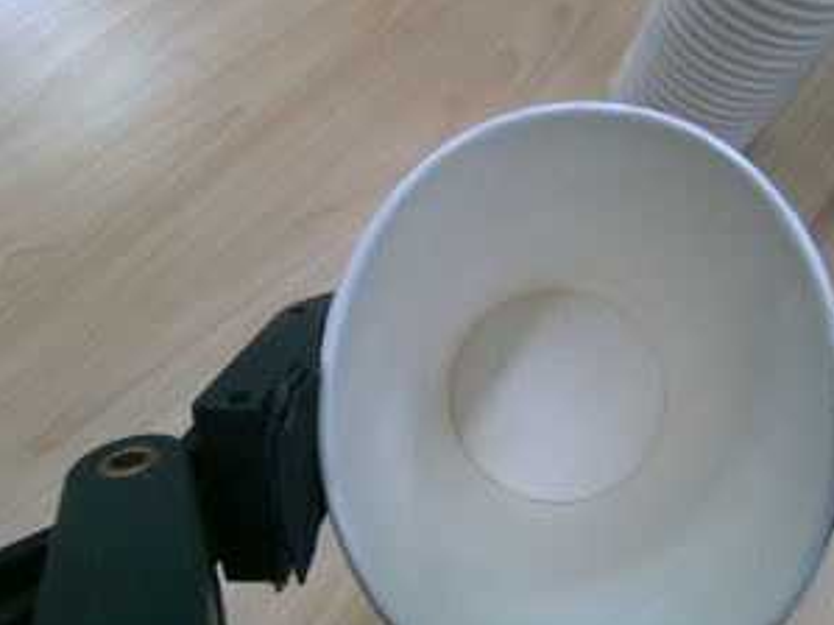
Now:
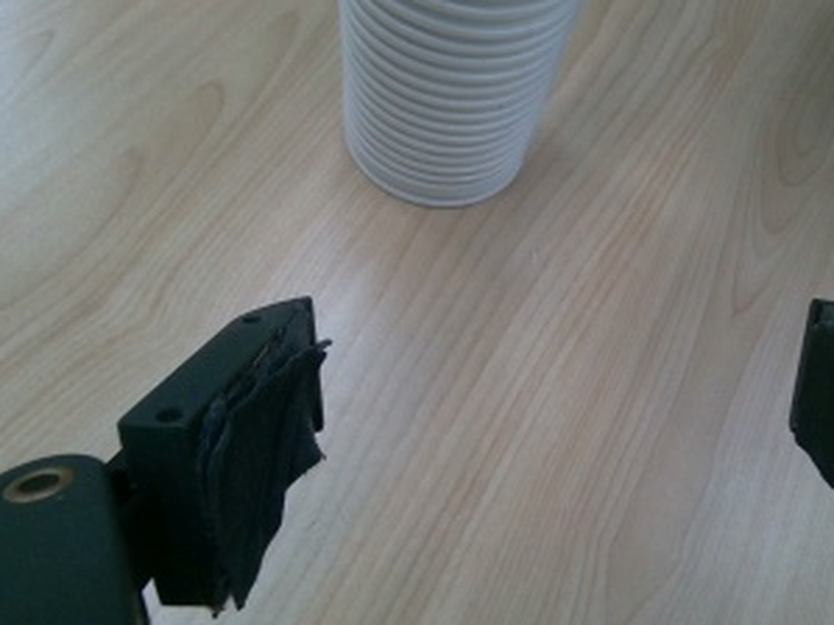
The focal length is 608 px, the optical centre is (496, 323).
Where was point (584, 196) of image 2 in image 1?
[792, 179]
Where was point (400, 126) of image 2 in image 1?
[683, 97]
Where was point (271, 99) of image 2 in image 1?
[552, 69]
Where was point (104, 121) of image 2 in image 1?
[432, 68]
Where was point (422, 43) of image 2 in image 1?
[740, 32]
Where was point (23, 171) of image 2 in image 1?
[378, 98]
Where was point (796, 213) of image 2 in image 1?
out of view
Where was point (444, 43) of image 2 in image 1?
[758, 34]
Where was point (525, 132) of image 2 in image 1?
[768, 117]
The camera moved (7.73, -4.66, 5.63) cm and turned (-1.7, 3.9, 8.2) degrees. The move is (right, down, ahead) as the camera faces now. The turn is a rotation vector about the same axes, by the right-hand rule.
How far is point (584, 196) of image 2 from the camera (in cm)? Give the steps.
Same point in image 1: (792, 179)
Lens distortion: small
Without the rotation = (792, 179) rotated by (1.7, -3.9, -8.2) degrees = (721, 127)
Shift in x = 721 - 584 = 137 px
Pixels from centre = 721 - 496 = 225 px
Depth = (focal length * move right - pixels from centre * move ahead) / shift = (608 * 7.73 - 225 * 5.63) / 137 = (4699.84 - 1266.75) / 137 = 3433.09 / 137 = 25.1 cm
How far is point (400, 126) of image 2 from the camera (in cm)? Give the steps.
Same point in image 1: (683, 97)
Lens distortion: small
Without the rotation = (683, 97) rotated by (1.7, -3.9, -8.2) degrees = (606, 59)
Shift in x = 606 - 400 = 206 px
Pixels from centre = 606 - 496 = 110 px
Depth = (focal length * move right - pixels from centre * move ahead) / shift = (608 * 7.73 - 110 * 5.63) / 206 = (4699.84 - 619.3) / 206 = 4080.54 / 206 = 19.8 cm
